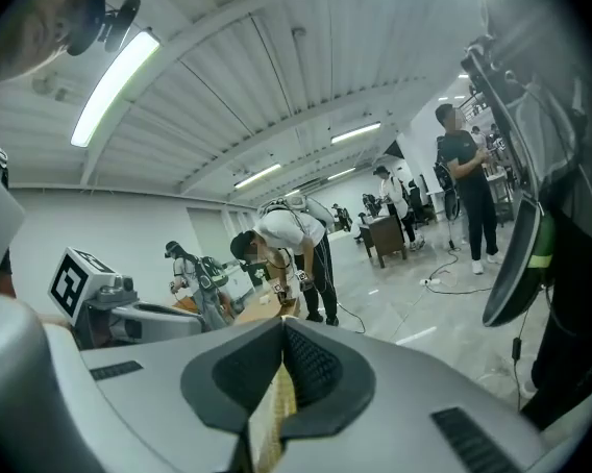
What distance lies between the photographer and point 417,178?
369.3 centimetres

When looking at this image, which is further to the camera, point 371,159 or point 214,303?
point 371,159

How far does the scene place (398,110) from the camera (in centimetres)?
266.4

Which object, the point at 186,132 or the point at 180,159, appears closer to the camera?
the point at 186,132

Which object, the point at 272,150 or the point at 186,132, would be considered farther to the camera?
the point at 272,150

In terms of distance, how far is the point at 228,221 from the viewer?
4.496 m

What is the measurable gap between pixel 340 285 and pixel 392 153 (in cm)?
481.9

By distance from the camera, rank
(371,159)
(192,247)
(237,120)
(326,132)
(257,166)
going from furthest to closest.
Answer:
(371,159) → (257,166) → (326,132) → (192,247) → (237,120)

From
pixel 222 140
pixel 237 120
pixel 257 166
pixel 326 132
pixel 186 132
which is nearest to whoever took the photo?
pixel 186 132

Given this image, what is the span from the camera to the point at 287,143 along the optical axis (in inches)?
124.24

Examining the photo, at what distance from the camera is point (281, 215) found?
127.2 centimetres

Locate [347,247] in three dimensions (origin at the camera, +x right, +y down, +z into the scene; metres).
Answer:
(1.166, 0.242, 3.490)

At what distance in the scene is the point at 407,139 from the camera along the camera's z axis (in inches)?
130.18

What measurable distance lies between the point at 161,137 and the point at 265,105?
154.6 centimetres

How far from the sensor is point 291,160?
13.253 feet

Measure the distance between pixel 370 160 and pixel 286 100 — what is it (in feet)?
12.662

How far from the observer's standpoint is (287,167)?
4.206 metres

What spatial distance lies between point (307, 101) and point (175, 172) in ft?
8.556

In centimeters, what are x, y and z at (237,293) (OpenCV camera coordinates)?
(-122.7, 119.1, 305.6)

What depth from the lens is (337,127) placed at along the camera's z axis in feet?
10.244

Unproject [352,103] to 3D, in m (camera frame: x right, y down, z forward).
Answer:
(0.970, -2.210, 2.134)

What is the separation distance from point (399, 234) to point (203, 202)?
173.90 inches

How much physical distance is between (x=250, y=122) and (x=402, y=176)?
5063 mm
